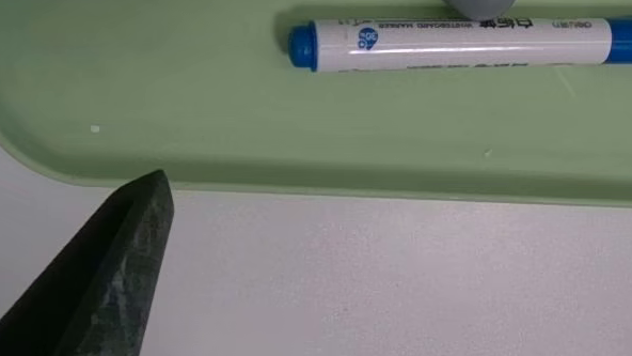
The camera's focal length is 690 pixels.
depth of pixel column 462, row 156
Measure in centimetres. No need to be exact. 25 cm, roughly.
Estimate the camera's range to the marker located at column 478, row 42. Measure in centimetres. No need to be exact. Approximately 22 cm.
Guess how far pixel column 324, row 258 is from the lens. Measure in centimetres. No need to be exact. Roughly 25 cm from the viewpoint.
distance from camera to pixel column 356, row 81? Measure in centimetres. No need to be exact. Roughly 24 cm from the viewpoint.
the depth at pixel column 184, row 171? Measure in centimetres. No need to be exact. Around 24 cm.
